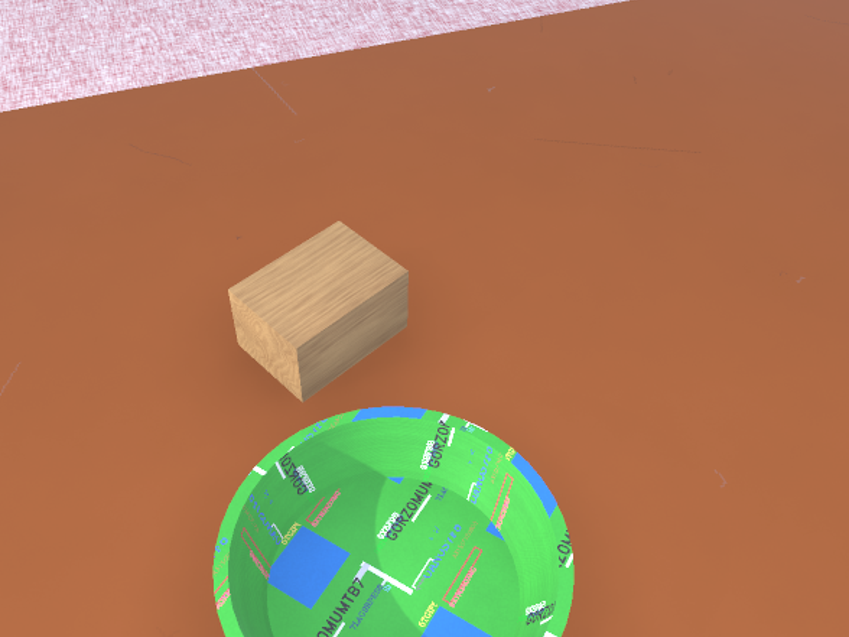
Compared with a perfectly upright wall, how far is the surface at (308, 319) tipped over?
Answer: 90°
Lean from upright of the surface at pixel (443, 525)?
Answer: 90°
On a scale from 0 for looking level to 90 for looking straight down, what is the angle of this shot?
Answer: 48°
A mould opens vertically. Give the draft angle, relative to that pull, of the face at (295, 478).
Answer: 22°
